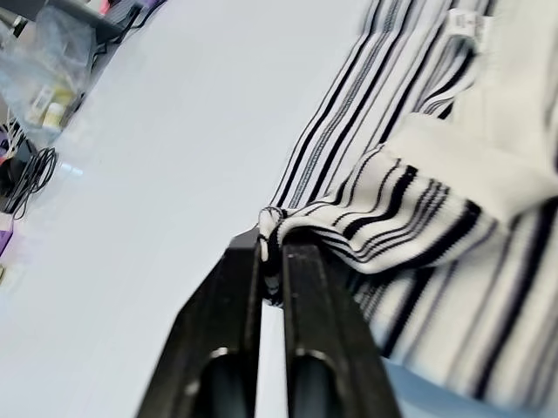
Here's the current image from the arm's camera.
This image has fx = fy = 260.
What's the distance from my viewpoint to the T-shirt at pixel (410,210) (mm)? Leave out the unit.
86
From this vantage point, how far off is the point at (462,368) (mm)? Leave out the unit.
81
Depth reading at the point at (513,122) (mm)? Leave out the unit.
95
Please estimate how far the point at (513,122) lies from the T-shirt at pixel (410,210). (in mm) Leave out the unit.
53
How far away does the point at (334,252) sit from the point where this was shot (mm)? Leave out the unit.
87
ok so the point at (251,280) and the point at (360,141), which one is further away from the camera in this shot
point at (360,141)
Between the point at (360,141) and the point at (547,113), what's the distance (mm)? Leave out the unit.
74
